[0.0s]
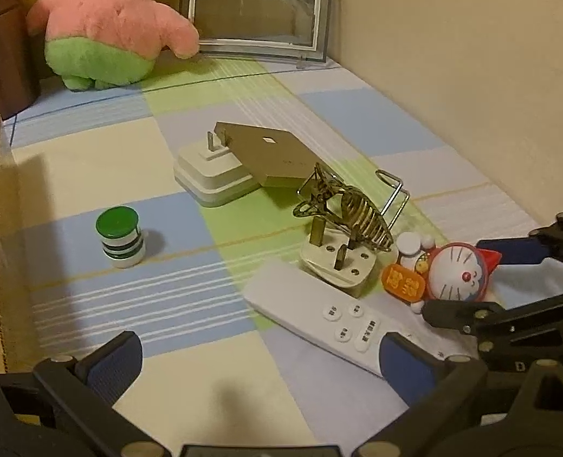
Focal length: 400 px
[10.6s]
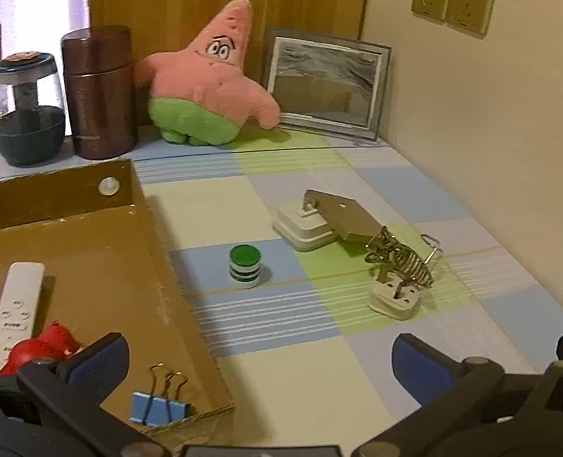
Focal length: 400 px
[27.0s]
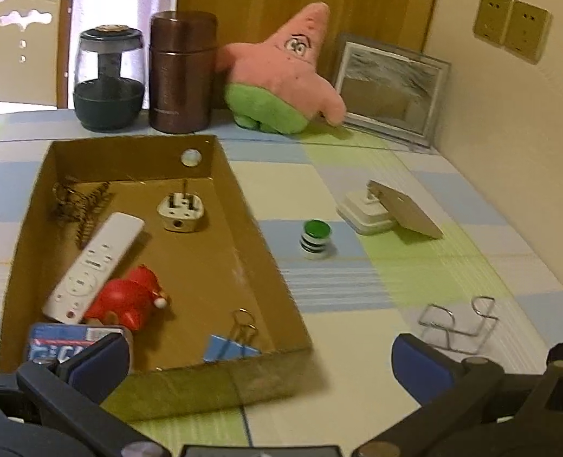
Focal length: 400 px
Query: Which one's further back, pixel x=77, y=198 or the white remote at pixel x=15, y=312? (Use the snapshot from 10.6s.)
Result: pixel x=77, y=198
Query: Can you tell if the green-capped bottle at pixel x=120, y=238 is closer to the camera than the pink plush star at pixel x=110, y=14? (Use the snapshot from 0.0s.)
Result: yep
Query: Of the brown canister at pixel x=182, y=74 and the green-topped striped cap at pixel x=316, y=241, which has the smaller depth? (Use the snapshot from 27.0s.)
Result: green-topped striped cap
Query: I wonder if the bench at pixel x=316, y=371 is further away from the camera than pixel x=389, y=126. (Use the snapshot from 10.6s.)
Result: nope
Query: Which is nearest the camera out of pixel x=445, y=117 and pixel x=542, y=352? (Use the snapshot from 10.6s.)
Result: pixel x=542, y=352
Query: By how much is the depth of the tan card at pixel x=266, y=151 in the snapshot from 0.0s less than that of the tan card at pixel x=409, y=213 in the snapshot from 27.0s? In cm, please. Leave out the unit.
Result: 17.1
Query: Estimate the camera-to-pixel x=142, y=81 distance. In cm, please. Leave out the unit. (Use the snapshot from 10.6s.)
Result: 58.6
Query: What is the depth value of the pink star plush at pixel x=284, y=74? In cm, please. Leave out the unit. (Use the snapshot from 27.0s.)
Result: 60.8
